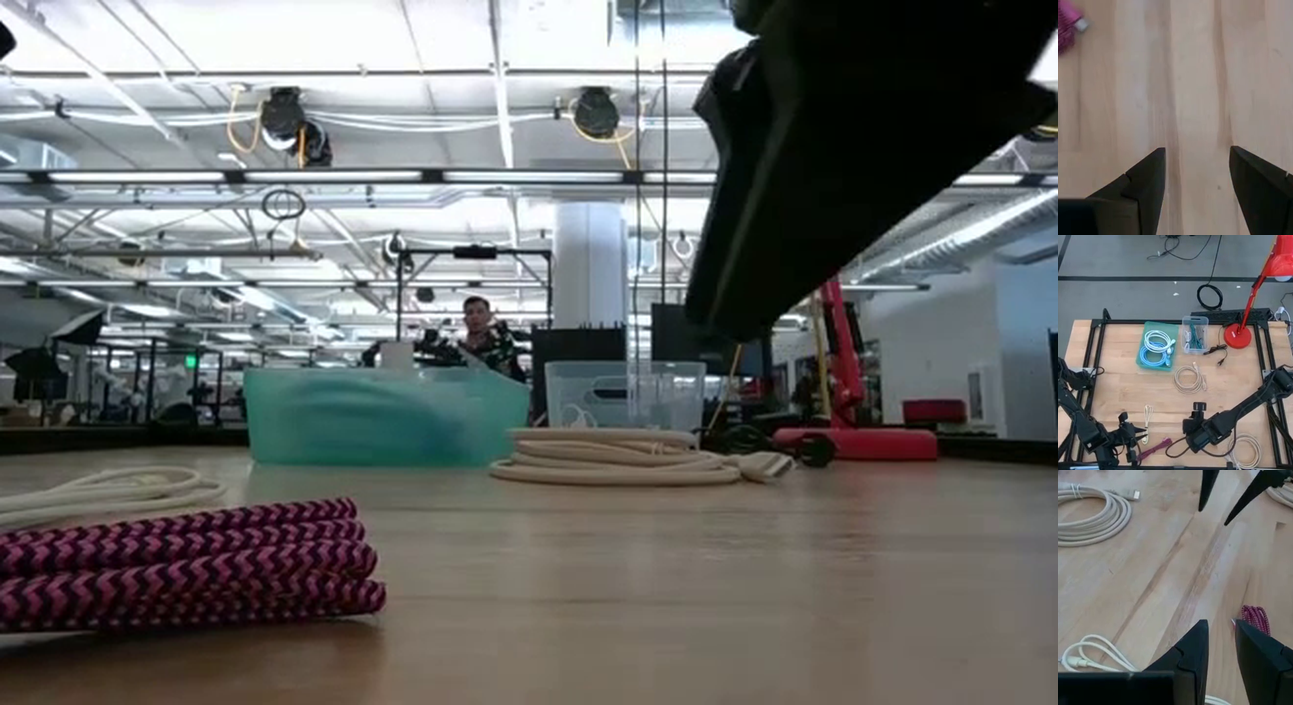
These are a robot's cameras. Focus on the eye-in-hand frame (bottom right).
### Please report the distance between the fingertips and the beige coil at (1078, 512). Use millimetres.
352

